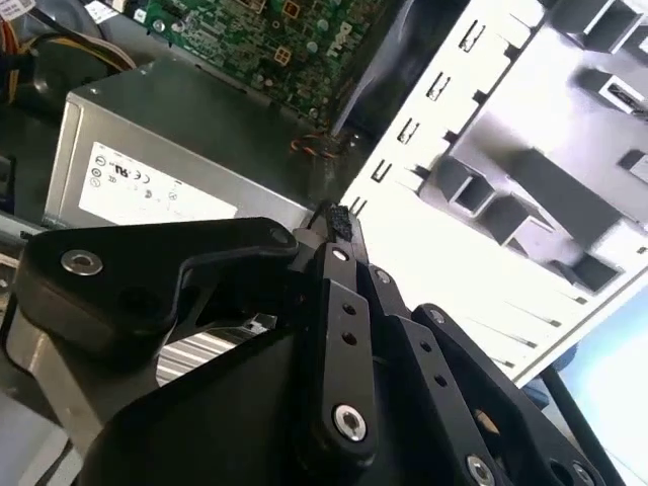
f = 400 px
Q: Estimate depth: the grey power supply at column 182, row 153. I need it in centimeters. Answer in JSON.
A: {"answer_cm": 20.4}
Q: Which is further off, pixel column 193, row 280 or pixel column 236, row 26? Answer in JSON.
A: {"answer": "pixel column 236, row 26"}
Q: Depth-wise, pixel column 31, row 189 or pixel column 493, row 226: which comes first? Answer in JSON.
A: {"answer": "pixel column 31, row 189"}
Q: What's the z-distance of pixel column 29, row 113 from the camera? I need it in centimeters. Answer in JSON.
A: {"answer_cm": 33.1}
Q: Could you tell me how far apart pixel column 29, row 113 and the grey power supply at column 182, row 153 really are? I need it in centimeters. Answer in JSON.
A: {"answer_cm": 22.3}
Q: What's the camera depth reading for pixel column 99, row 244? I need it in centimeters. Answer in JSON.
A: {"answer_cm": 7.6}
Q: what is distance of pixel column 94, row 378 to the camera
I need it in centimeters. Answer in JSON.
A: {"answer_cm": 6.4}
